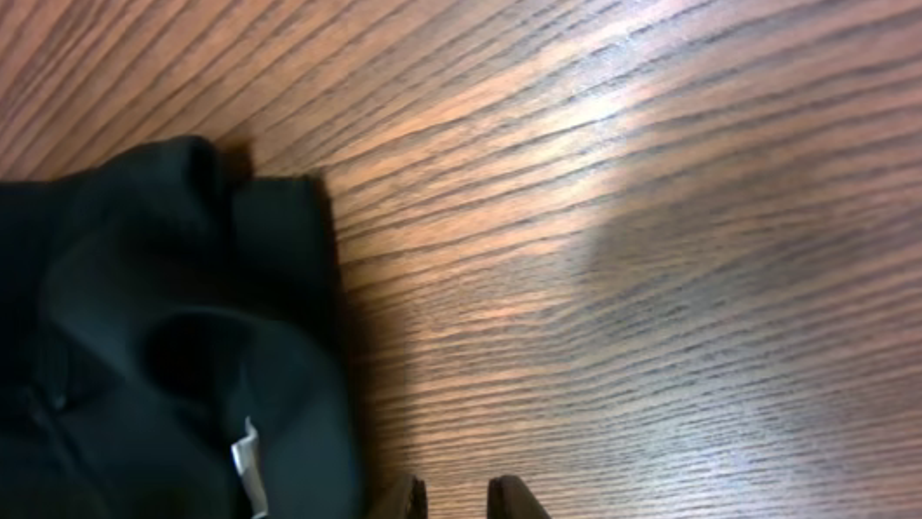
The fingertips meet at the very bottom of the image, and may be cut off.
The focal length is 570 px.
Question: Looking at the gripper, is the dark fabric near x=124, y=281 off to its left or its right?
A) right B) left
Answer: B

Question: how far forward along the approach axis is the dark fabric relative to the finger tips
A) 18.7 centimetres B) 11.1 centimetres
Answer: B

